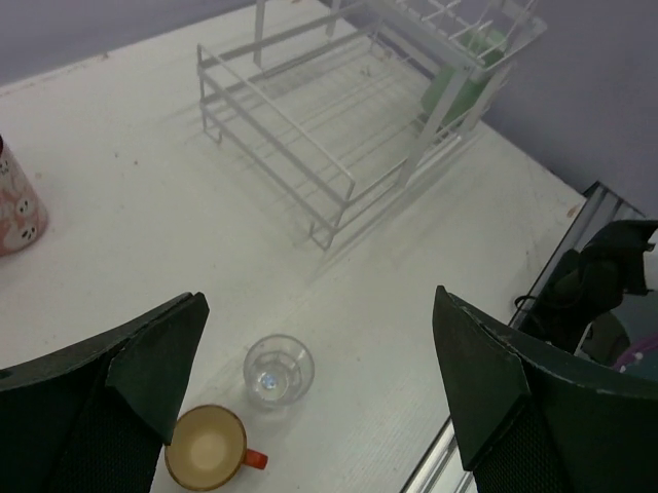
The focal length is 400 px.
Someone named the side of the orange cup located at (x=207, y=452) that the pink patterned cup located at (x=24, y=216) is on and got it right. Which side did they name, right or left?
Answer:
left
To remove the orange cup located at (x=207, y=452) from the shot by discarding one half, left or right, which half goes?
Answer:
left
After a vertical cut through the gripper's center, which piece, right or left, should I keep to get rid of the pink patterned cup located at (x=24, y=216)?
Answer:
right
